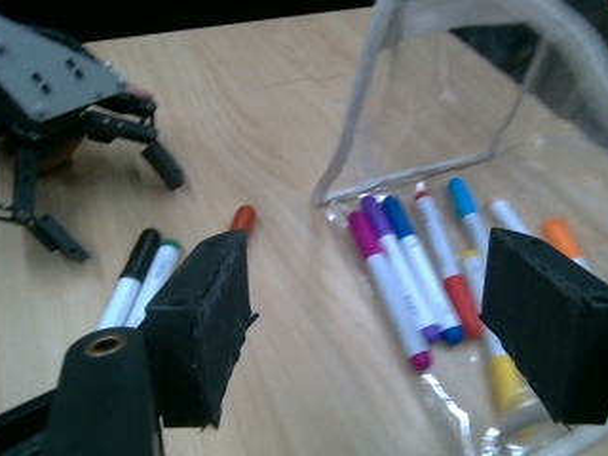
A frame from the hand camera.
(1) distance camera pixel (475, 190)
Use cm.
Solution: 38.3 centimeters
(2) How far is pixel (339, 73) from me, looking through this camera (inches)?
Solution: 19.7 inches
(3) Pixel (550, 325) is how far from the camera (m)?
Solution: 0.075 meters
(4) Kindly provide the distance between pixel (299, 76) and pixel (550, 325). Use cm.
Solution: 46.0 centimeters
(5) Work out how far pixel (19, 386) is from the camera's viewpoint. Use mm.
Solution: 253 millimeters
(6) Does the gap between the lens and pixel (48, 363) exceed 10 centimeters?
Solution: yes
